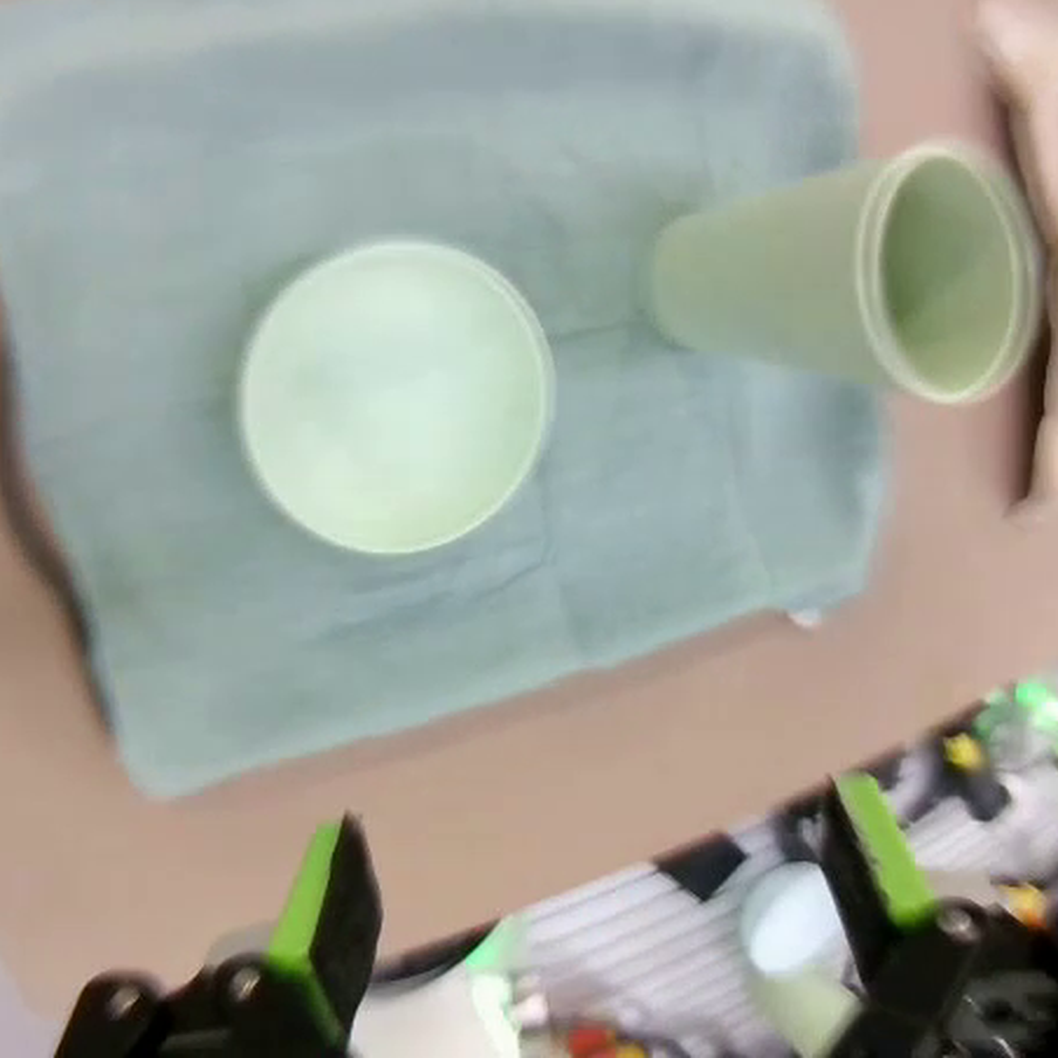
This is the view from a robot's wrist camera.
1. What's the depth to the mint bowl seen at (396,396) in cm? Roughly is fine.
Depth: 34 cm.
2. need width of the mint bowl seen at (396,396)
Measure in cm. Roughly is fine.
13 cm wide.
